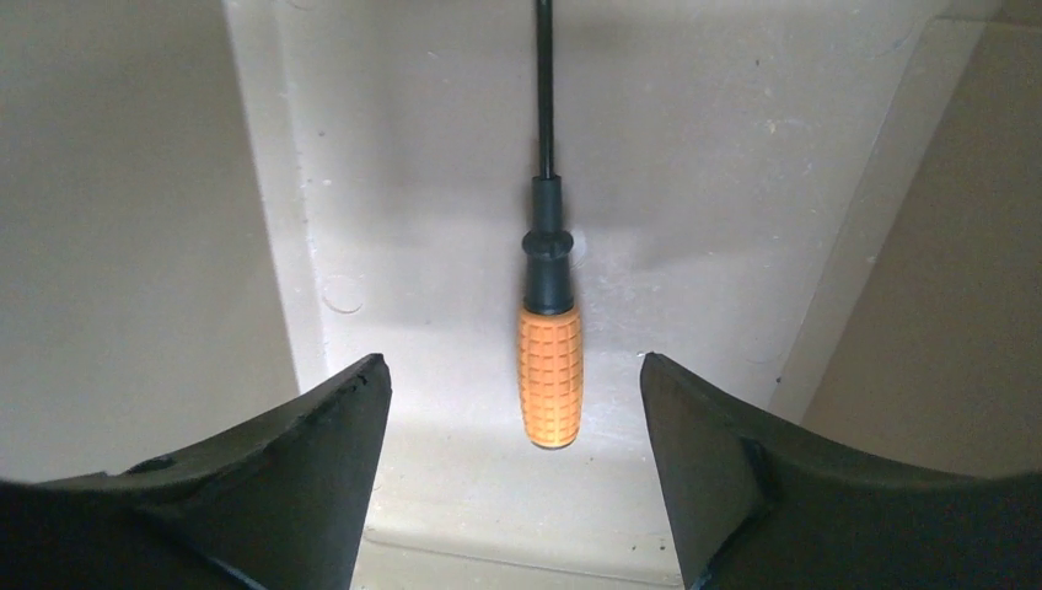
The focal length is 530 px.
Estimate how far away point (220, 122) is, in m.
0.142
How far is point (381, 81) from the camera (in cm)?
15.2
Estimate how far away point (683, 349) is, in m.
0.188
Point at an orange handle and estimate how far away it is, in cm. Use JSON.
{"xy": [548, 332], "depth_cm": 17.1}
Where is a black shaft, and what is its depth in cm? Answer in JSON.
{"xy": [548, 52], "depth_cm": 14.3}
